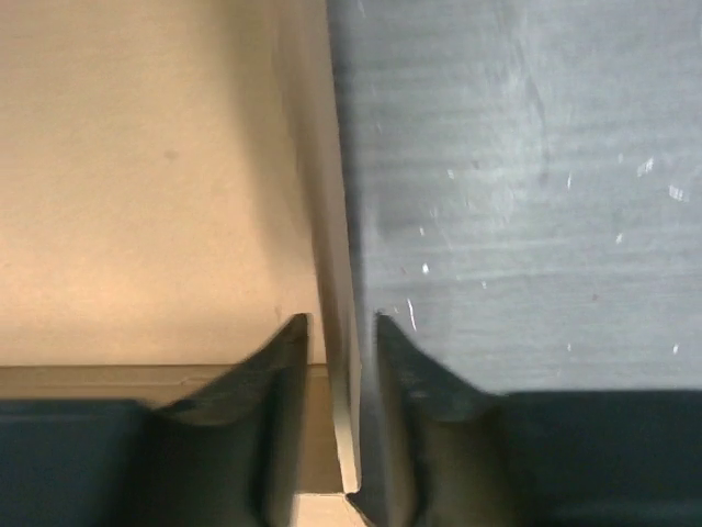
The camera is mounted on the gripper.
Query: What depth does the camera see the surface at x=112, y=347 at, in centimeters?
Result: ~20.8 centimeters.
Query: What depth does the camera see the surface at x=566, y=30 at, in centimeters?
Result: ~13.0 centimeters.
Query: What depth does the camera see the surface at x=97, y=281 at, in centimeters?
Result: ~18.6 centimeters.
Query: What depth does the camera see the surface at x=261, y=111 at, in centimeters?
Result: ~14.4 centimeters.
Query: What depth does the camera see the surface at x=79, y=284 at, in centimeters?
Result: ~18.8 centimeters.
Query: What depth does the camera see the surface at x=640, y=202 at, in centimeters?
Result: ~15.9 centimeters.
